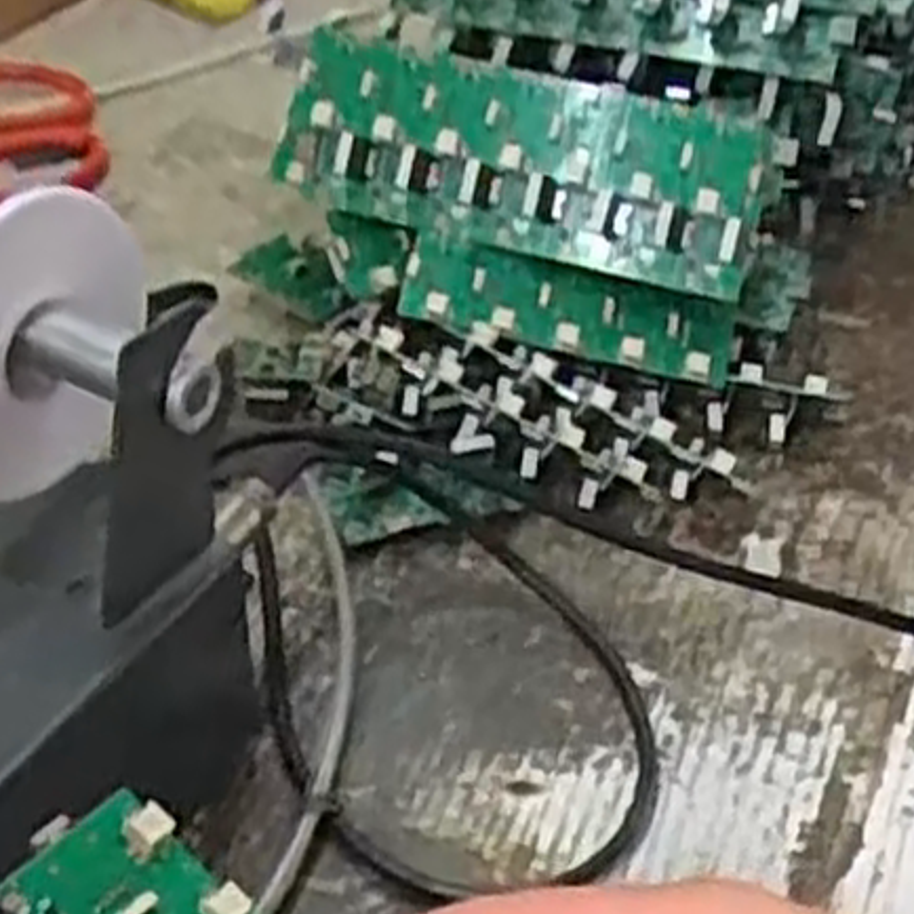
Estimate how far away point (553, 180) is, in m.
0.453
